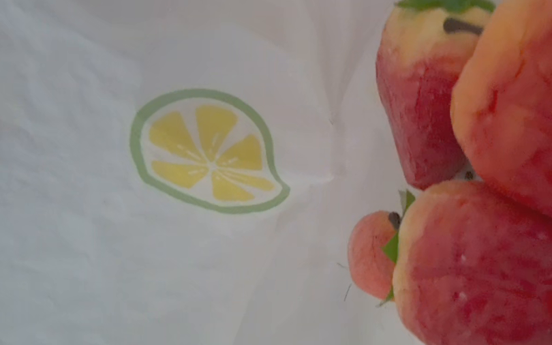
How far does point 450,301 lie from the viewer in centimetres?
11.9

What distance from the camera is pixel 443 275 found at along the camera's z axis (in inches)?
4.73

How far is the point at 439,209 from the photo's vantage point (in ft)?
0.410

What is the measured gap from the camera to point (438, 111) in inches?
5.35

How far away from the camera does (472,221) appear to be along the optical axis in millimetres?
117

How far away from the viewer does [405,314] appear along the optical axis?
134mm

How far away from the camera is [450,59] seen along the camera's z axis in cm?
12.9

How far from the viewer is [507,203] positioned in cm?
11.5

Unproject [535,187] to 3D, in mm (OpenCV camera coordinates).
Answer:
(64, 4, 102)

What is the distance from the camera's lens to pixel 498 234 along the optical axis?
0.367 ft

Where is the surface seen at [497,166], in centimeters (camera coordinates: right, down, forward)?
(5.6, -0.2, 10.6)
